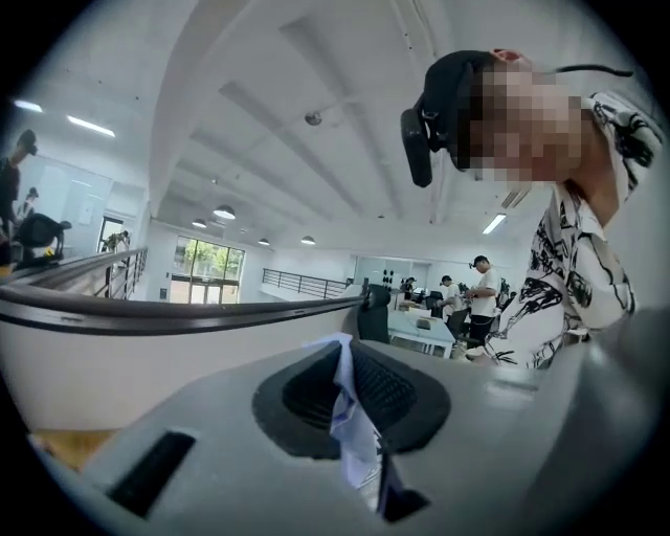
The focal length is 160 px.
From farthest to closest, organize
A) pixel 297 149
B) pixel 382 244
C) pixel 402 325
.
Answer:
pixel 382 244, pixel 297 149, pixel 402 325

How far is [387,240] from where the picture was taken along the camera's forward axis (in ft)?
17.991

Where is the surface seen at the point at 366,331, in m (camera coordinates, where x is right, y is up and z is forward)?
(0.166, -0.420, 0.942)

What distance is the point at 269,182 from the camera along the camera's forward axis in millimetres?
3952

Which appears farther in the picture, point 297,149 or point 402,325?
point 297,149

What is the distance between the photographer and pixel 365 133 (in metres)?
2.251

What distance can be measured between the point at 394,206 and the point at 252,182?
4279mm

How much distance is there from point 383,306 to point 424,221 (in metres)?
5.024

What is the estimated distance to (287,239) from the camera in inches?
263.48

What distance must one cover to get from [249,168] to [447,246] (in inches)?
247.62

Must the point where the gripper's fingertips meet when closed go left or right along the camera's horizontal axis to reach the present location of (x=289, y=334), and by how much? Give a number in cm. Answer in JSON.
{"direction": "left", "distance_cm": 19.3}

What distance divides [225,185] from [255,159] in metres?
1.511

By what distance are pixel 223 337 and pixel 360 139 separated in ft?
10.183

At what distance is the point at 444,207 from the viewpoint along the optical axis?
3.848 metres

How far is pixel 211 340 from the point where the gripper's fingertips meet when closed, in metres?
0.387

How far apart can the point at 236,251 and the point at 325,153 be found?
5.782m

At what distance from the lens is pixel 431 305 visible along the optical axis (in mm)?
3390

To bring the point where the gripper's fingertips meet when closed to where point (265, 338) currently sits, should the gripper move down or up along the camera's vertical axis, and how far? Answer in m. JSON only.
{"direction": "down", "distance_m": 0.178}

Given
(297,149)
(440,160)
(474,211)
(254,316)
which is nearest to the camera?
(254,316)

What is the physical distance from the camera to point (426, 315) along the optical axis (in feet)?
7.416

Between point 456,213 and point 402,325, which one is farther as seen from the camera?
point 456,213

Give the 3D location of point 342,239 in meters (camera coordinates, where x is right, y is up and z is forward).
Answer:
(0.093, 0.987, 6.076)

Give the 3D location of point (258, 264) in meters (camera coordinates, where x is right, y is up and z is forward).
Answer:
(-3.625, 0.012, 6.504)

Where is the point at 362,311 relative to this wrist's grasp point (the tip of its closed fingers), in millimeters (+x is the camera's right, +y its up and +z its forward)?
(132, -241, 856)

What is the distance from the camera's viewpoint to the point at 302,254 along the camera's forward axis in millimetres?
6414

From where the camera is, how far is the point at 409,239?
5.213 metres

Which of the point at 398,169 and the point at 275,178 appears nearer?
the point at 398,169
